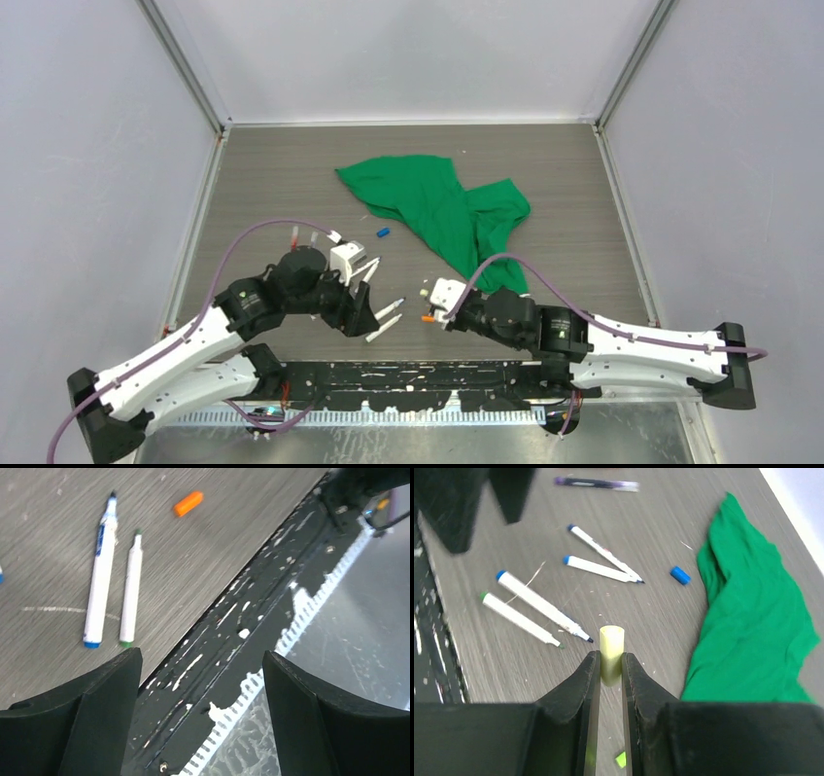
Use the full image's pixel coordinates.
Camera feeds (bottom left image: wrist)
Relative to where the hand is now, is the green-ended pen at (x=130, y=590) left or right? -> Left
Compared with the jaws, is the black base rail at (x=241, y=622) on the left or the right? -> Right
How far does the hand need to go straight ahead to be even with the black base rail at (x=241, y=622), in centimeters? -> 13.2 centimeters
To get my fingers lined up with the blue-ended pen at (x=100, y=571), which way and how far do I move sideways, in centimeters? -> Left: 8.8 centimeters
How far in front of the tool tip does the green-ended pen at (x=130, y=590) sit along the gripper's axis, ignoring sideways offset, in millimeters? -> 109 millimeters
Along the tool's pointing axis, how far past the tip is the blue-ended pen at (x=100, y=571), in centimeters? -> 10.6 centimeters
